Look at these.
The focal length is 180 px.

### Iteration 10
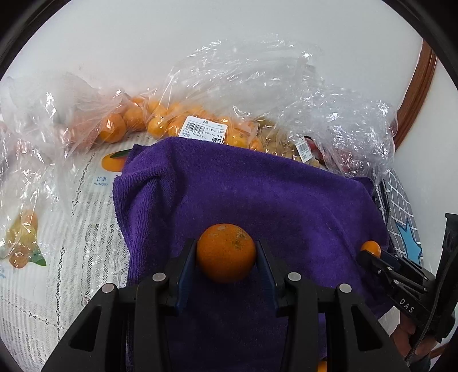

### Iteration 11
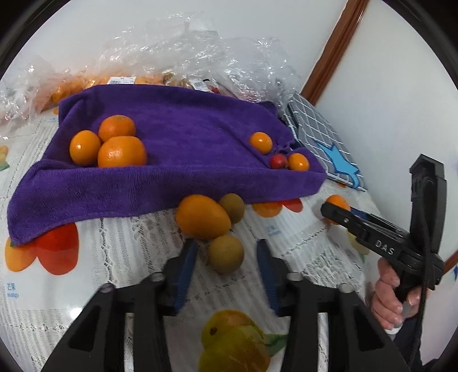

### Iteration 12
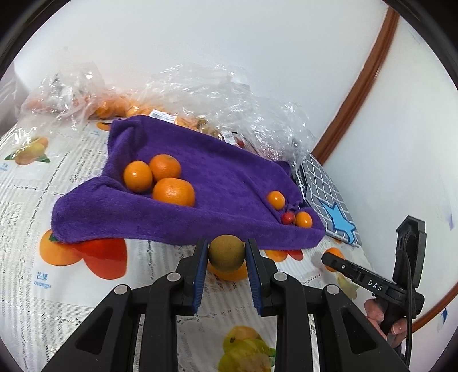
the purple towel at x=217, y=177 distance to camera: 0.290 meters
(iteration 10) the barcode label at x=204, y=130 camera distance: 0.215 meters
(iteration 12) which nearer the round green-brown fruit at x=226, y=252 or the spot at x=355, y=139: The round green-brown fruit at x=226, y=252
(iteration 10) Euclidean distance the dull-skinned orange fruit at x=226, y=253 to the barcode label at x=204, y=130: 0.168 meters
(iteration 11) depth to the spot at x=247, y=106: 0.310 meters
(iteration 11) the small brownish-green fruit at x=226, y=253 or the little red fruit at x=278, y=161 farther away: The little red fruit
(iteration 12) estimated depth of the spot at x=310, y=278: 0.216 meters
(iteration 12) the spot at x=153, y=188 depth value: 0.194 meters
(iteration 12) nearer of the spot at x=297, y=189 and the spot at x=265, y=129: The spot at x=297, y=189
